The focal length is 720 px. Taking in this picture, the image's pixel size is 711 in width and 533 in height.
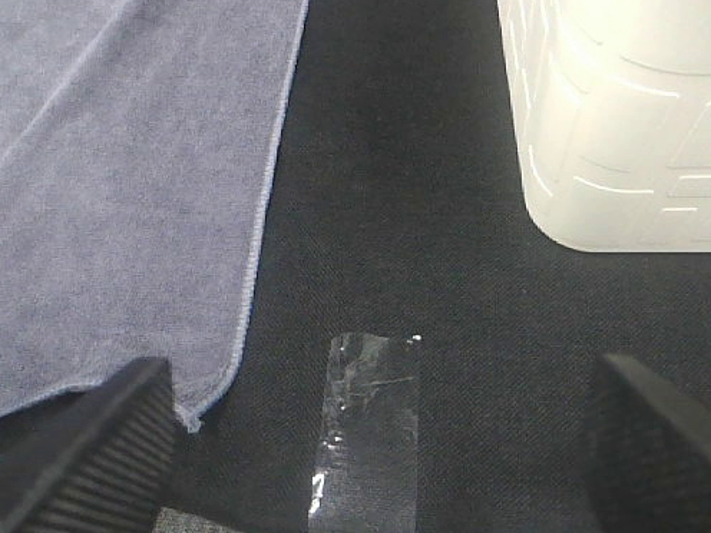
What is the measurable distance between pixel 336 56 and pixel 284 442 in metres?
0.238

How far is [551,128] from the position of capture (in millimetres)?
307

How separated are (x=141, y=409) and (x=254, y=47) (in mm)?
375

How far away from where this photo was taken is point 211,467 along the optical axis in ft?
1.059

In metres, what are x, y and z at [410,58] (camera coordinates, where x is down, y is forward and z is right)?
(-0.130, 0.438, 0.034)

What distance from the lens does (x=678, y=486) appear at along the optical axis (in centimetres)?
9.2

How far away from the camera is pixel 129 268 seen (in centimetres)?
37.0

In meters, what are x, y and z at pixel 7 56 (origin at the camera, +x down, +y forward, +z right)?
(-0.130, 0.445, -0.214)

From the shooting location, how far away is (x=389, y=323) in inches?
13.88

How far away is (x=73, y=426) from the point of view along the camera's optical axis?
9.4 centimetres

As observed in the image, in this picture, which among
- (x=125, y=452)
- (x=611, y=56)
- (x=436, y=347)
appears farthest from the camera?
(x=436, y=347)

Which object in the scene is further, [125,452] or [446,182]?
[446,182]

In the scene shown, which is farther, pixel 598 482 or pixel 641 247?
pixel 641 247

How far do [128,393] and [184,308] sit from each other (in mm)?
261

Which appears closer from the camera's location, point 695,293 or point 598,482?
point 598,482

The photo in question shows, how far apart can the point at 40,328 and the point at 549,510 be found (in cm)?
24.8

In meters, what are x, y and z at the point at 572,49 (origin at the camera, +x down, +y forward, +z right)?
(-0.081, 0.263, 0.081)

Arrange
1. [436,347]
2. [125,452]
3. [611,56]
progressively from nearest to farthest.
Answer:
[125,452] → [611,56] → [436,347]

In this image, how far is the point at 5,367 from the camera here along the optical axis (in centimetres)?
34.4

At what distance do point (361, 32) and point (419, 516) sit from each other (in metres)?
0.291

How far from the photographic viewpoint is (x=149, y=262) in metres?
0.371

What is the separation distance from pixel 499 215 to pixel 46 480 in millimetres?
322

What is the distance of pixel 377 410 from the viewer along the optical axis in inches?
13.06
